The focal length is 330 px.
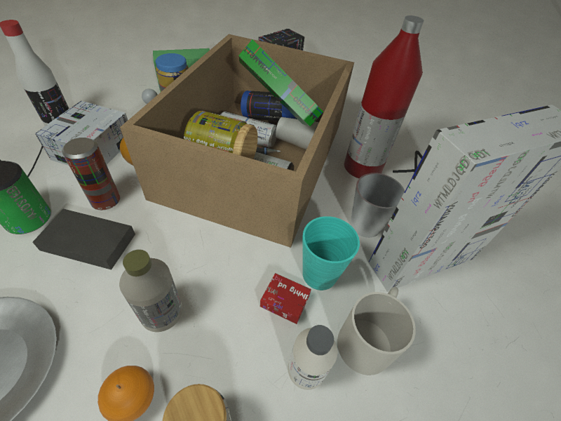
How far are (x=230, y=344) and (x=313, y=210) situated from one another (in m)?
0.298

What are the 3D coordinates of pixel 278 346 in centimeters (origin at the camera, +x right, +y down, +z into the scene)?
(-0.3, 19.9, 48.3)

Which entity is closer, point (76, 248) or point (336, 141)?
point (76, 248)

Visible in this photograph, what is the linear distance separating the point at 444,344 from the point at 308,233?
0.875 feet

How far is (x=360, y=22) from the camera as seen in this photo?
1.329 meters

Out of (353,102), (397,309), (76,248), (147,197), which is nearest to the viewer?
(397,309)

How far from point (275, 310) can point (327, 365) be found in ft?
0.450

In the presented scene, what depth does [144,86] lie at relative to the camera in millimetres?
910

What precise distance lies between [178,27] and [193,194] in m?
0.887

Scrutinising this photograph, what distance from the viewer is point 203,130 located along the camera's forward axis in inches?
21.89

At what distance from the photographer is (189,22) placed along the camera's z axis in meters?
1.214

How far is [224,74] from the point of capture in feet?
2.561

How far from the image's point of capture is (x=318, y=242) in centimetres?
54.7

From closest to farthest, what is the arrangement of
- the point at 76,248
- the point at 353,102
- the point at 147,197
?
the point at 76,248
the point at 147,197
the point at 353,102

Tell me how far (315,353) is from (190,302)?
9.20 inches

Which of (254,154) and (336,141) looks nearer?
(254,154)

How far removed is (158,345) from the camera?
18.58 inches

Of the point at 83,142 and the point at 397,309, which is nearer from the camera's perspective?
the point at 397,309

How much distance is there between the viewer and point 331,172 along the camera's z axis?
73.7 cm

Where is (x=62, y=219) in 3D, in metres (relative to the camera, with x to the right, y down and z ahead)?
(-0.376, 0.016, 0.569)

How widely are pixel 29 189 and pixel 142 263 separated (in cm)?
30.9

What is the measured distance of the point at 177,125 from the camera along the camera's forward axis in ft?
2.135

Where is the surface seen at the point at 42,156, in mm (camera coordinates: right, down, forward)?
(-508, -114, 703)
